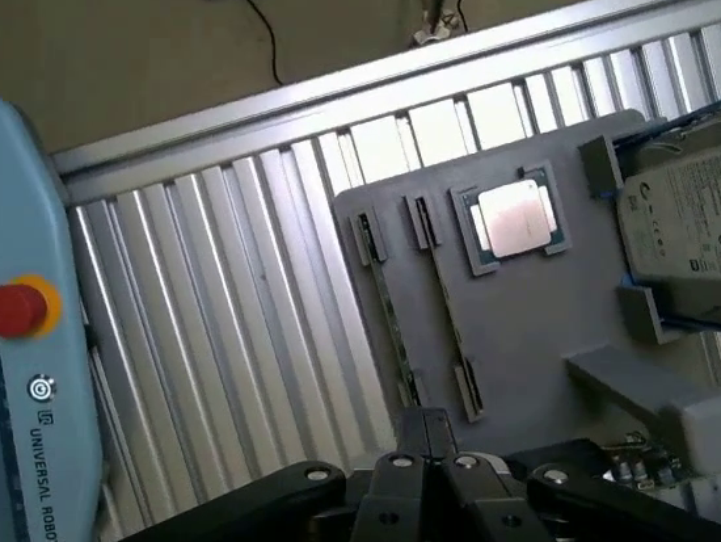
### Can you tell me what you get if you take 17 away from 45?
Taking 17 away from 45 leaves 28.

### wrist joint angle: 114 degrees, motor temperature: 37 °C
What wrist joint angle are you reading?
114 degrees

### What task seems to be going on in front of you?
Computer parts seem to be being picked from or placed into a grey holder.

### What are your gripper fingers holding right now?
Nothing that can be seen

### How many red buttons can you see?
One red button

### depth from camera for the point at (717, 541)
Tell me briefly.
Roughly 7.8 centimetres.

